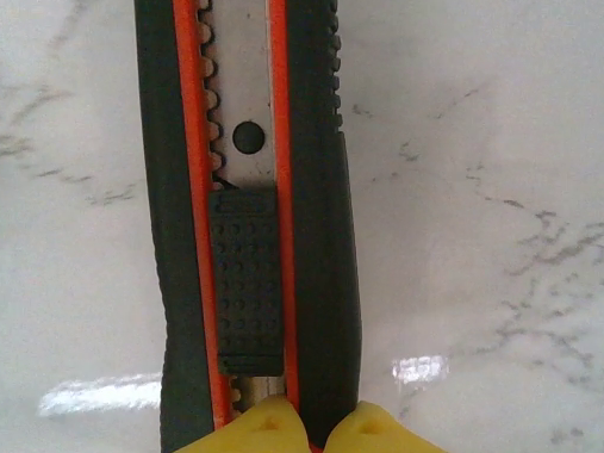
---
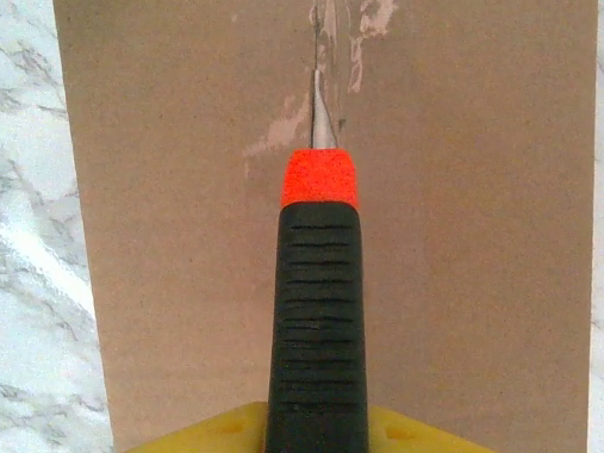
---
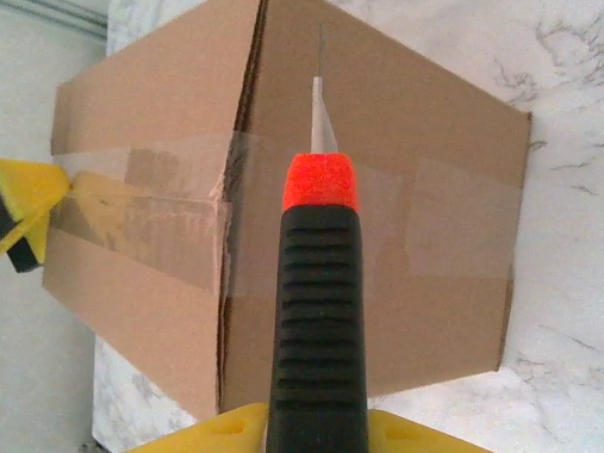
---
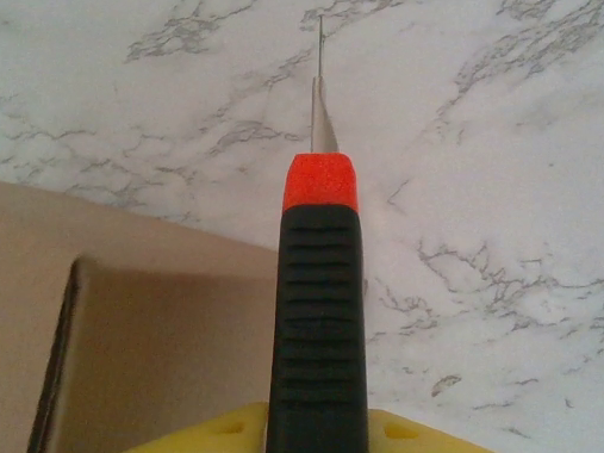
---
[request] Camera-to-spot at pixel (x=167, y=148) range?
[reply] The camera is 10.9in from the spot at pixel (x=167, y=148).
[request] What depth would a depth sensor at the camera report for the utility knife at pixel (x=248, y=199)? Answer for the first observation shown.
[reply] I'd estimate 3.3in.
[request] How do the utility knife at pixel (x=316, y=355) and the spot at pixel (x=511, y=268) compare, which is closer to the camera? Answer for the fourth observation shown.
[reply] It's the utility knife at pixel (x=316, y=355).
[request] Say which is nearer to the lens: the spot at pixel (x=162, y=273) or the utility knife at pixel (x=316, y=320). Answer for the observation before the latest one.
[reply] The utility knife at pixel (x=316, y=320), I think.
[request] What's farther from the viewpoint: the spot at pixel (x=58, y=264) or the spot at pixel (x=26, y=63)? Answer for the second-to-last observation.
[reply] It would be the spot at pixel (x=26, y=63).
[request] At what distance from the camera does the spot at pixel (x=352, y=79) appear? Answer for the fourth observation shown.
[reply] 9.4in or so.
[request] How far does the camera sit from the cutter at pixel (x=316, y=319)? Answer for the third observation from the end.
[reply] 2.9in or so.
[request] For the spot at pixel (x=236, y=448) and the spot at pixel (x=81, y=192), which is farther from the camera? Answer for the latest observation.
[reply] That would be the spot at pixel (x=81, y=192).
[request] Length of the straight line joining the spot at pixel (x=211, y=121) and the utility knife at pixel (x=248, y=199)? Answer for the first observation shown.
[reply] Straight line: 0.6in.
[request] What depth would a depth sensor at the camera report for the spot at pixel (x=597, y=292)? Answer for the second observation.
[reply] About 11.5in from the camera.
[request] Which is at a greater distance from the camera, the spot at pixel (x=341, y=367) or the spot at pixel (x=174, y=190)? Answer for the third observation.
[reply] The spot at pixel (x=174, y=190) is deeper.
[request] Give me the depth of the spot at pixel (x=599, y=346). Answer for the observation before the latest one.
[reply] About 7.9in.
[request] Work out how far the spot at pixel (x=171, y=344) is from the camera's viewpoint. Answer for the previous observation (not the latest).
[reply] Roughly 6.0in.
